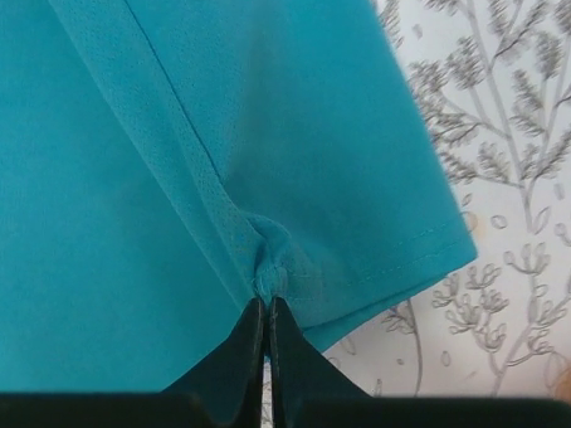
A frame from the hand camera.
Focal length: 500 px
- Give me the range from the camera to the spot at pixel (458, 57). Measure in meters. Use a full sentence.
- Looking through the camera, the spot at pixel (458, 57) is about 0.197 meters away.
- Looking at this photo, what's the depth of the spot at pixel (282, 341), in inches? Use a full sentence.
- In camera coordinates, the spot at pixel (282, 341) has a depth of 4.1 inches.
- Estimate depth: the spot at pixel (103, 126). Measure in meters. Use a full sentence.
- In camera coordinates, the spot at pixel (103, 126) has a depth of 0.200 meters.
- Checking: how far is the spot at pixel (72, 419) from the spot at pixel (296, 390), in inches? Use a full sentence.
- The vector from the spot at pixel (72, 419) to the spot at pixel (296, 390) has a length of 2.0 inches.
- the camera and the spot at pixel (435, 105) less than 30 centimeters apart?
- yes
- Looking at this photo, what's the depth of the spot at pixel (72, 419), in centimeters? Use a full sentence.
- The spot at pixel (72, 419) appears at a camera distance of 3.2 centimeters.
